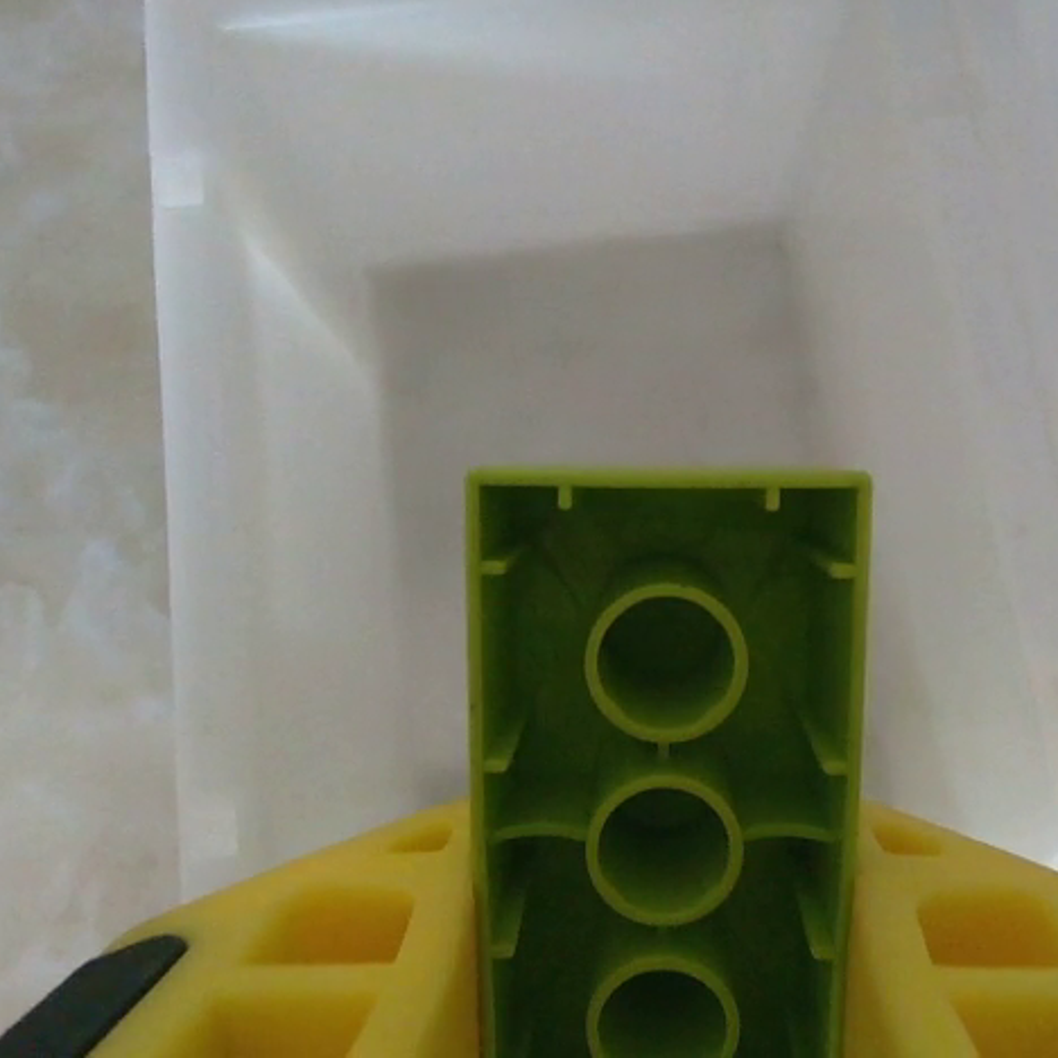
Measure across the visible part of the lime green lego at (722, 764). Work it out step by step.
Physical size ≈ 3.1 cm
Opposite edges: (473, 764), (857, 764)
Apparent size = 857 − 473 = 384 px
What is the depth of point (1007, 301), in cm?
12.7
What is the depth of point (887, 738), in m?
0.19
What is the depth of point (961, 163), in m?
0.13
